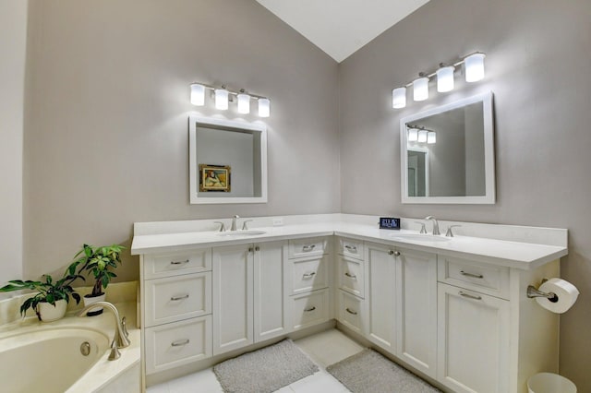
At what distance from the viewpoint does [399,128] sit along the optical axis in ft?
7.84

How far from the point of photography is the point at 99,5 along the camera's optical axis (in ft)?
6.34

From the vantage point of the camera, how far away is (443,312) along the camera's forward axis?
150cm

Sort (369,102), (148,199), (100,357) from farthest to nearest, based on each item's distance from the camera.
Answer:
(369,102) → (148,199) → (100,357)

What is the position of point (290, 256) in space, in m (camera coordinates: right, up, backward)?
(-0.04, -0.46, -2.06)

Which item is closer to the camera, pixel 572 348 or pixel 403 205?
pixel 572 348

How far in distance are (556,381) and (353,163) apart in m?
2.08

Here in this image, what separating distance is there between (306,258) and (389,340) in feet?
2.59

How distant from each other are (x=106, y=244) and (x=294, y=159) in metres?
1.72

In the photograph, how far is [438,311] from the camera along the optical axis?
1.53 m

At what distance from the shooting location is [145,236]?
77.8 inches

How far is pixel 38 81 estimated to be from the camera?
1.75 metres

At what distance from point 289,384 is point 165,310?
0.88 m

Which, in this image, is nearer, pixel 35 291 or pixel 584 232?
pixel 584 232

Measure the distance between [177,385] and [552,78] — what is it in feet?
9.31

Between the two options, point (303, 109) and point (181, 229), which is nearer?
point (181, 229)

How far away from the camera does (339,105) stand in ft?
10.0

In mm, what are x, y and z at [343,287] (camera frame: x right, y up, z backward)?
(385, -737, -2197)

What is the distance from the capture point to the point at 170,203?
2146 millimetres

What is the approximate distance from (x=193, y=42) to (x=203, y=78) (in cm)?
29

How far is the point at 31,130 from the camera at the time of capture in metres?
1.73

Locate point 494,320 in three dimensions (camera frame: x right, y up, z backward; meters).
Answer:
(0.95, -0.59, -1.29)

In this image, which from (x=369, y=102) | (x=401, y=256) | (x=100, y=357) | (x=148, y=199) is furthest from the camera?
(x=369, y=102)
